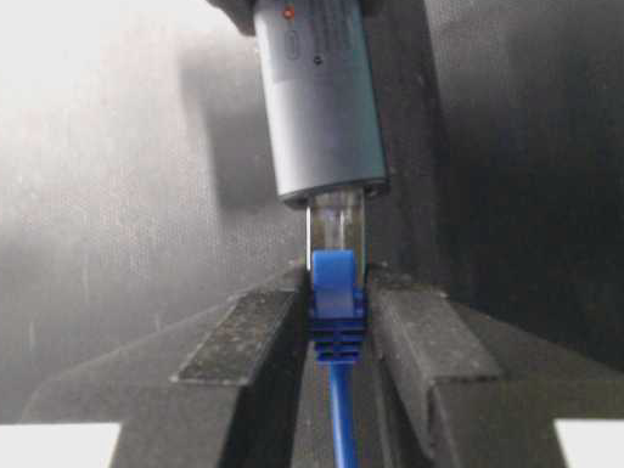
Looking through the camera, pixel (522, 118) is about 179 millimetres away.
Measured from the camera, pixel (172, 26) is 201 millimetres away.
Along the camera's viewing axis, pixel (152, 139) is 196 millimetres out.
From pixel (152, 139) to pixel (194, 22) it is 31 millimetres.
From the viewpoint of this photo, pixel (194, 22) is 200 millimetres away.
